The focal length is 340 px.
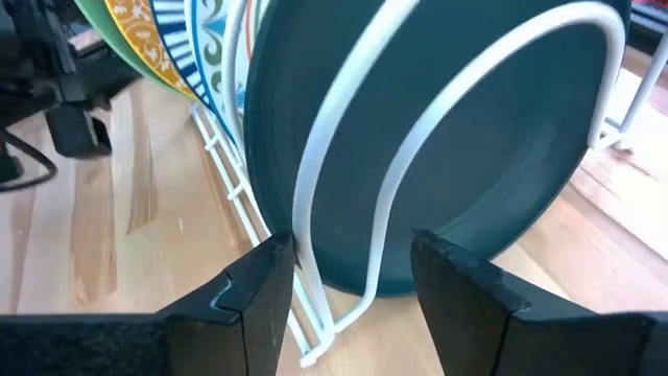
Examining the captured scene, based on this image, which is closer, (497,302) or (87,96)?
(497,302)

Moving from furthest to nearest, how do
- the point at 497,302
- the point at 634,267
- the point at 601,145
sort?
the point at 601,145
the point at 634,267
the point at 497,302

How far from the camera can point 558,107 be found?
156 millimetres

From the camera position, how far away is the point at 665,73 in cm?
24.2

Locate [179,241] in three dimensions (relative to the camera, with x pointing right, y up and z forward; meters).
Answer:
(-0.122, -0.046, 0.269)

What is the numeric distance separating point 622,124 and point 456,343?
9.33 inches

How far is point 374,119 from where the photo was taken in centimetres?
13.4

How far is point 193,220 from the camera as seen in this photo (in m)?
0.278

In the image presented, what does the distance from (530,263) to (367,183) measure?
11.9cm

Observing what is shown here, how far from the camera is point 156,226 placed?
0.933 ft

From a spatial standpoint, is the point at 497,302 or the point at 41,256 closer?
the point at 497,302

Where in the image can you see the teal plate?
(458, 157)

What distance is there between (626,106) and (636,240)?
10.6 cm

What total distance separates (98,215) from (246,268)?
30.6 cm

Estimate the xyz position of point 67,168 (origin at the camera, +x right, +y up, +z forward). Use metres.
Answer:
(-0.288, 0.017, 0.364)

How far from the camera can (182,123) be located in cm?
35.7

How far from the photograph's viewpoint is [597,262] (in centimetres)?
18.6

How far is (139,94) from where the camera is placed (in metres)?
0.412
